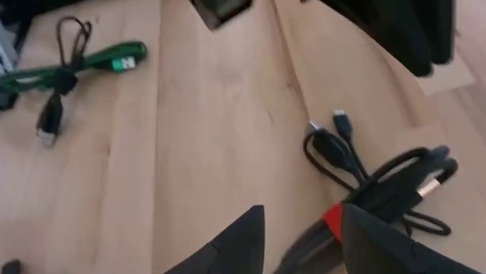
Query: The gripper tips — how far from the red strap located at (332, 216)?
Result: About 67 mm from the red strap located at (332, 216).
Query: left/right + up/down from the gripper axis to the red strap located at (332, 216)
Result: The alignment correction needed for the red strap located at (332, 216) in the gripper's own frame is 21 mm right and 31 mm down.
